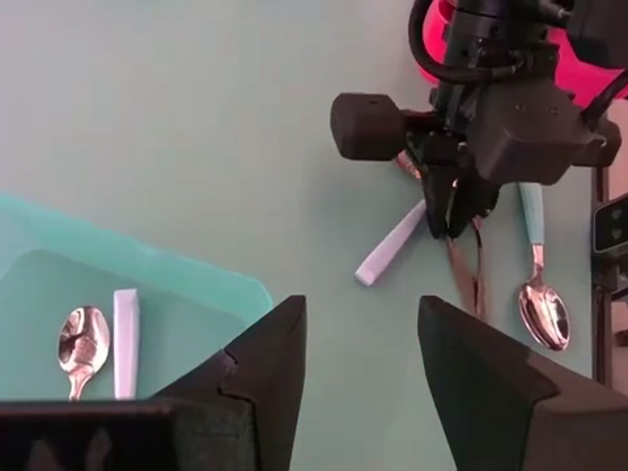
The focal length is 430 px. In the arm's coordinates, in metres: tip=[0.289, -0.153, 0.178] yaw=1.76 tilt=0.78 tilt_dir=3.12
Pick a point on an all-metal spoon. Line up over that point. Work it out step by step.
All-metal spoon: pixel (84, 332)
Spot straight below the gripper: (284, 380)
Offset right in the image ≈ -0.124 m
Offset up in the image ≈ 0.024 m
Image right, in the arm's axes = (cos(yaw), sin(yaw)) = (cos(1.76), sin(1.76)) = (-0.188, 0.982)
Image up, in the arm's axes = (-sin(yaw), cos(yaw)) = (-0.982, -0.188)
Move = offset right × image right + offset up × image up = -0.124 × (-0.188, 0.982) + 0.024 × (-0.982, -0.188) = (0.000, -0.126) m
New position = tip + move = (0.289, -0.153) + (0.000, -0.126) = (0.289, -0.279) m
Distance to move = √(0.000² + (-0.126)²) = 0.126 m
Lined up before the move (within 0.02 m)? 0.126 ≥ 0.02, so no
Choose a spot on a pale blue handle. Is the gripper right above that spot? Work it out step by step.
Pale blue handle: pixel (538, 228)
Spot straight below the gripper: (284, 380)
Offset right in the image ≈ 0.198 m
Offset up in the image ≈ 0.118 m
Image right, in the arm's axes = (cos(yaw), sin(yaw)) = (cos(1.76), sin(1.76)) = (-0.188, 0.982)
Image up, in the arm's axes = (-sin(yaw), cos(yaw)) = (-0.982, -0.188)
Move = offset right × image right + offset up × image up = 0.198 × (-0.188, 0.982) + 0.118 × (-0.982, -0.188) = (-0.153, 0.172) m
New position = tip + move = (0.289, -0.153) + (-0.153, 0.172) = (0.136, 0.019) m
Distance to move = √((-0.153)² + 0.172²) = 0.230 m
Lined up (within 0.02 m)? 0.230 ≥ 0.02, so no
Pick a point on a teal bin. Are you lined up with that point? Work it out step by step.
Teal bin: pixel (9, 263)
Spot straight below the gripper: (284, 380)
Offset right in the image ≈ -0.180 m
Offset up in the image ≈ 0.068 m
Image right, in the arm's axes = (cos(yaw), sin(yaw)) = (cos(1.76), sin(1.76)) = (-0.188, 0.982)
Image up, in the arm's axes = (-sin(yaw), cos(yaw)) = (-0.982, -0.188)
Move = offset right × image right + offset up × image up = -0.180 × (-0.188, 0.982) + 0.068 × (-0.982, -0.188) = (-0.033, -0.190) m
New position = tip + move = (0.289, -0.153) + (-0.033, -0.190) = (0.256, -0.343) m
Distance to move = √((-0.033)² + (-0.190)²) = 0.193 m
Lined up (within 0.02 m)? 0.193 ≥ 0.02, so no
